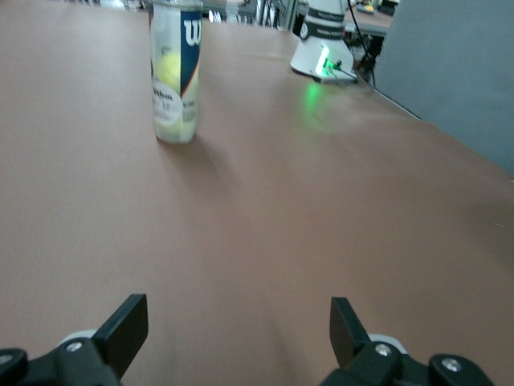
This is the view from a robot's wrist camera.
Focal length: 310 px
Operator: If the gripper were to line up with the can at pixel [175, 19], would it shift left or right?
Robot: left
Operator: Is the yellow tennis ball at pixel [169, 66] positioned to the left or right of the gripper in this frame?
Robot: Pretty sure it's left.
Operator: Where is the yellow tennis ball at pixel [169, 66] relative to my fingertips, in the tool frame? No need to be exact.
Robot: Go 12 centimeters left, 22 centimeters up and 31 centimeters forward.
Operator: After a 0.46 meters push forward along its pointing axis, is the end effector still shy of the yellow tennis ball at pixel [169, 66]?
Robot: nope
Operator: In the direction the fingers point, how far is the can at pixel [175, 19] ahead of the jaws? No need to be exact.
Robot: Looks like 27 centimeters.
